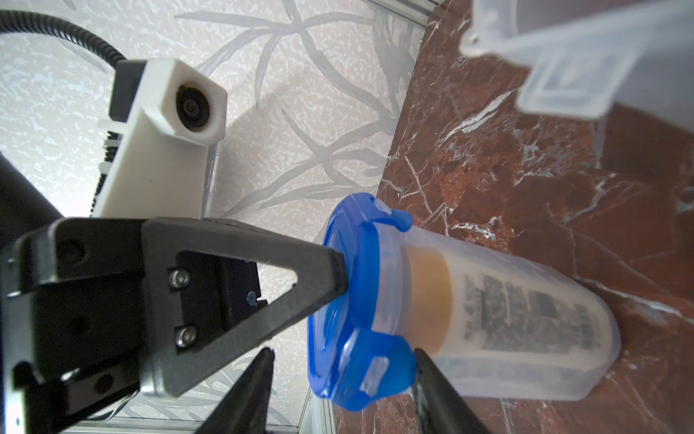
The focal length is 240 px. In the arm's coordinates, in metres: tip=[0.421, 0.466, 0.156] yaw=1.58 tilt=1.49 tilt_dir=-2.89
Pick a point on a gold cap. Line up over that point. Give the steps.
Gold cap: pixel (431, 303)
Going straight down, the gripper lands at: (453, 375)
Gap right in the picture: about 0.026 m, after correcting for the viewing angle (in raw pixels, the point is left of the landing spot)
Gap up in the picture: about 0.013 m
Picture right, in the arm's axes = (cos(yaw), sin(yaw)) = (cos(1.58), sin(1.58)) = (-0.009, 1.000)
Picture up, in the arm's axes = (-sin(yaw), cos(yaw)) = (-1.000, -0.009)
Move = gap right * picture right + gap up * picture up = 0.026 * (-0.009, 1.000) + 0.013 * (-1.000, -0.009) = (-0.013, 0.026) m
Goal = tip + move = (0.421, 0.466) + (-0.013, 0.026) = (0.408, 0.492) m
Distance to move = sqrt((-0.013)^2 + 0.026^2) = 0.029 m
Lined up before moving (within 0.02 m)? 0.029 >= 0.02, so no
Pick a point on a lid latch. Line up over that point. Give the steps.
Lid latch: pixel (378, 369)
Going straight down, the gripper lands at: (453, 375)
Gap right in the picture: about 0.013 m, after correcting for the viewing angle (in raw pixels, the point is left of the landing spot)
Gap up in the picture: about -0.007 m, after correcting for the viewing angle (in raw pixels, the point is above the landing spot)
Picture right, in the arm's axes = (cos(yaw), sin(yaw)) = (cos(1.58), sin(1.58)) = (-0.009, 1.000)
Picture up, in the arm's axes = (-sin(yaw), cos(yaw)) = (-1.000, -0.009)
Move = gap right * picture right + gap up * picture up = 0.013 * (-0.009, 1.000) + (-0.007) * (-1.000, -0.009) = (0.007, 0.013) m
Goal = tip + move = (0.421, 0.466) + (0.007, 0.013) = (0.428, 0.479) m
Distance to move = sqrt(0.007^2 + 0.013^2) = 0.015 m
Lined up before moving (within 0.02 m)? 0.015 < 0.02, so yes
